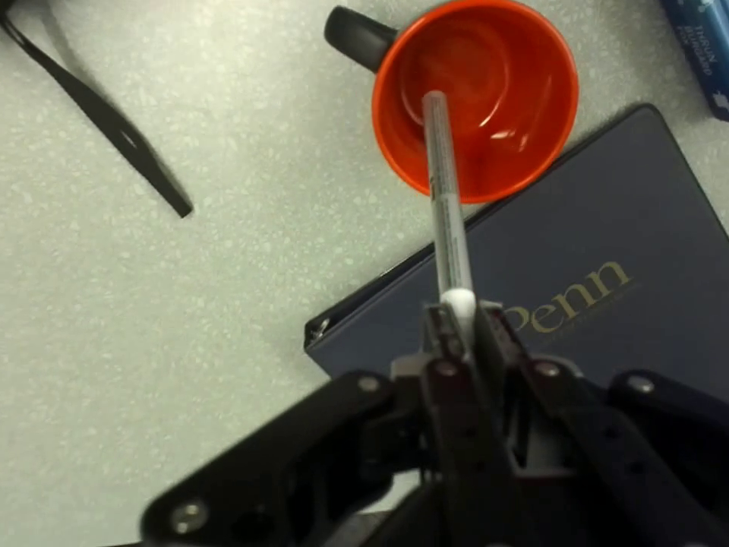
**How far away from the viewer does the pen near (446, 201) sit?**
about 19.3 centimeters

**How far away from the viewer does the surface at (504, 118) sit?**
about 29.0 centimeters

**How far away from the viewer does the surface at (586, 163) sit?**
about 32.7 centimeters

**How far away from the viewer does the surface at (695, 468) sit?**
about 10.8 centimeters

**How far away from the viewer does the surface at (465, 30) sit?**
about 27.8 centimeters

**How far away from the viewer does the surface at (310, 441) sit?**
about 10.1 centimeters

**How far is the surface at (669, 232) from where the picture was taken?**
about 34.4 centimeters

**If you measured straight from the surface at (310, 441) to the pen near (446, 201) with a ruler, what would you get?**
about 11.4 centimeters

